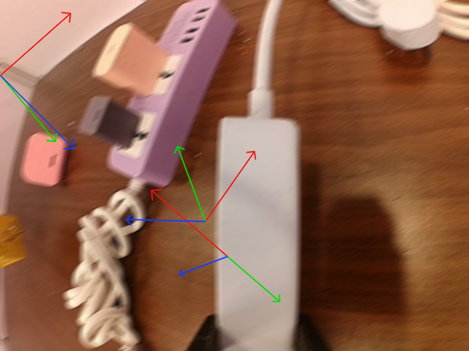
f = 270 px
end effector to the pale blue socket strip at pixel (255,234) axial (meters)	0.007
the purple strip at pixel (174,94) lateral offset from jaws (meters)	0.056 left
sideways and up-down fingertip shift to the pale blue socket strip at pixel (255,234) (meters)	0.000 left / 0.040 up
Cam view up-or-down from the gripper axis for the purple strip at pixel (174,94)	up
